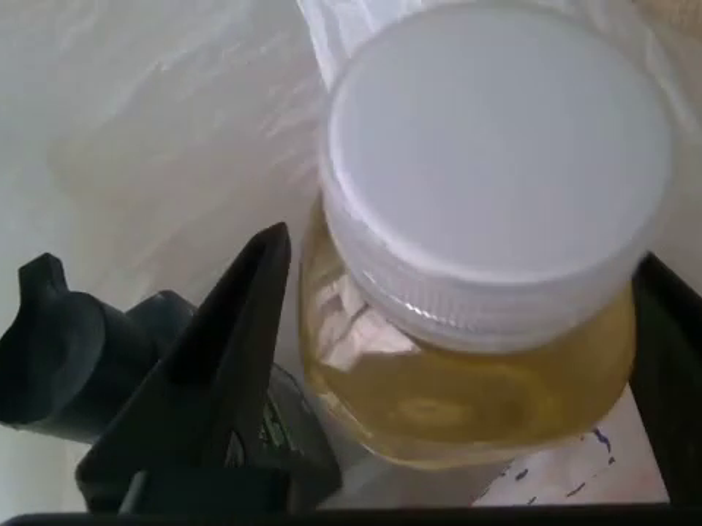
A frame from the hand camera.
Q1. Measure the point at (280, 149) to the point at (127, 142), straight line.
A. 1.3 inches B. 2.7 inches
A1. B

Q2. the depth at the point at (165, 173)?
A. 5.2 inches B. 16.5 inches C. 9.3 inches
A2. C

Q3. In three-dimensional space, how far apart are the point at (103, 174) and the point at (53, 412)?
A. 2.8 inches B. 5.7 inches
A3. B

